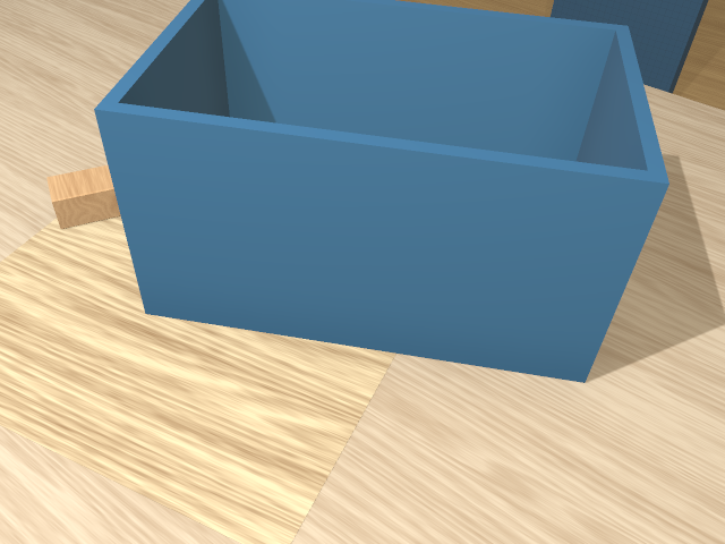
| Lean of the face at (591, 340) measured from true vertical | 0 deg |
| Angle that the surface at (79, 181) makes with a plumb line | 90 deg |
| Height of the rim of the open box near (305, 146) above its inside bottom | 131 mm |
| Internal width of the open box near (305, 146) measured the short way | 146 mm |
